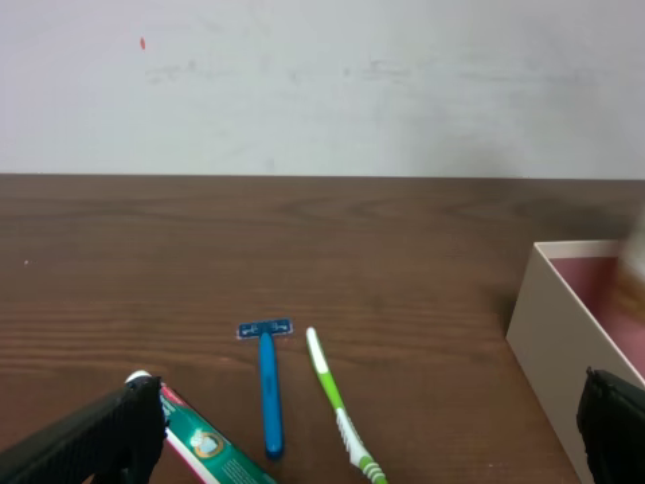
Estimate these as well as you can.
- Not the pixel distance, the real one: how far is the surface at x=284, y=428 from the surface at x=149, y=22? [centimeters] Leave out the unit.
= 47.1
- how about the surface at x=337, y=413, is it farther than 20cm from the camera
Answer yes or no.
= yes
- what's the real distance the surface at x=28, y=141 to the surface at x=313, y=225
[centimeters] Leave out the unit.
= 39.6
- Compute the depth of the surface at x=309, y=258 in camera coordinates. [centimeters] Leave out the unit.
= 44.2
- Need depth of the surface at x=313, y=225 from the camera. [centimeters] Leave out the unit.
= 50.1
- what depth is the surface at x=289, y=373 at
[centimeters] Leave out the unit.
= 31.7
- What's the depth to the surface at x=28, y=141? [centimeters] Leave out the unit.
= 59.6
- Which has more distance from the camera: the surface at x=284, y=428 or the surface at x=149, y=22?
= surface at x=149, y=22
